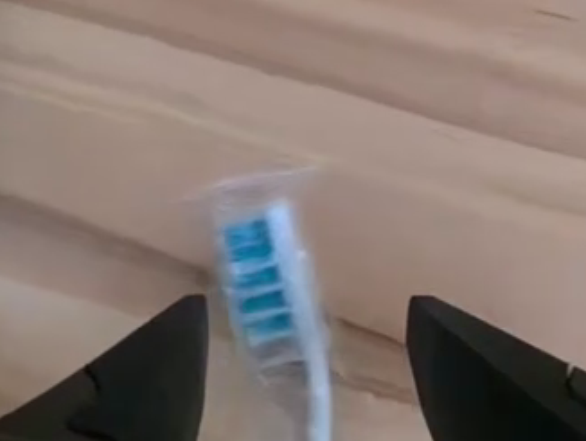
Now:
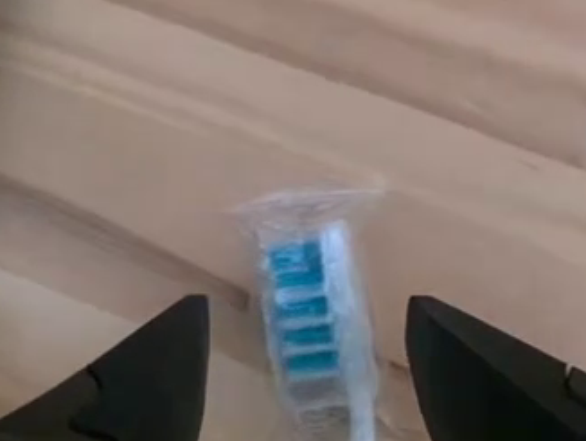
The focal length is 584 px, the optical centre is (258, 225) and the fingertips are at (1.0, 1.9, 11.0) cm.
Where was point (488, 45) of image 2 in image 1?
[401, 32]
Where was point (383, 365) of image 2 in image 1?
[332, 321]
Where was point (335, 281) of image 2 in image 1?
[283, 251]
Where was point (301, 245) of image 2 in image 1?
[251, 223]
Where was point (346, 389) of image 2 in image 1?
[300, 345]
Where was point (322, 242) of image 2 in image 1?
[269, 218]
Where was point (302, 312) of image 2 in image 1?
[257, 282]
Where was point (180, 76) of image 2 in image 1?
[130, 79]
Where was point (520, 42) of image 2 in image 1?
[430, 27]
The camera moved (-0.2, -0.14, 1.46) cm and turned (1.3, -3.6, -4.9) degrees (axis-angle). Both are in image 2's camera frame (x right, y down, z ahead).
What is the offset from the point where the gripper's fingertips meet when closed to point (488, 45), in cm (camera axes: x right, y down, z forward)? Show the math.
In image 1: (401, 32)
Lens distortion: small
With the camera's turn undone = (401, 32) rotated by (-1.3, 3.6, 4.9) degrees = (455, 58)
Disparity in x = 455 - 488 = -33 px
Pixels from centre = 455 - 258 = 197 px
Depth = (focal length × move right - pixels from centre × move ahead) / disparity = (584 × (-0.2) - 197 × 1.46) / (-33) = (-116.8 - 287.62) / (-33) = -404.42 / (-33) = 12.3 cm
Right of the camera = (x - centre x) × depth / focal length = (488 - 258) × 12.3 / 584 = 4.8 cm
Down from the camera = (y - centre y) × depth / focal length = (45 - 225) × 12.3 / 584 = -3.8 cm
From the fingertips = (right, down, depth) - fingertips = (4.8, -3.8, 12.3) - (1.0, 1.9, 11.0) = (3.8, -5.7, 1.3) cm
Would the fingertips close on that exact spot? no
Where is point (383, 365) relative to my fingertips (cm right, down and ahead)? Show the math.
In image 1: (332, 321)
Lens distortion: small
With the camera's turn undone = (332, 321) rotated by (-1.3, 3.6, 4.9) degrees = (361, 343)
Disparity in x = 361 - 383 = -22 px
Pixels from centre = 361 - 258 = 103 px
Depth = (focal length × move right - pixels from centre × move ahead) / disparity = (584 × (-0.2) - 103 × 1.46) / (-22) = (-116.8 - 150.38) / (-22) = -267.18 / (-22) = 12.1 cm
Right of the camera = (x - centre x) × depth / focal length = (383 - 258) × 12.1 / 584 = 2.6 cm
Down from the camera = (y - centre y) × depth / focal length = (365 - 225) × 12.1 / 584 = 2.9 cm
From the fingertips = (right, down, depth) - fingertips = (2.6, 2.9, 12.1) - (1.0, 1.9, 11.0) = (1.6, 1.0, 1.1) cm
Would the fingertips close on that exact spot? maybe
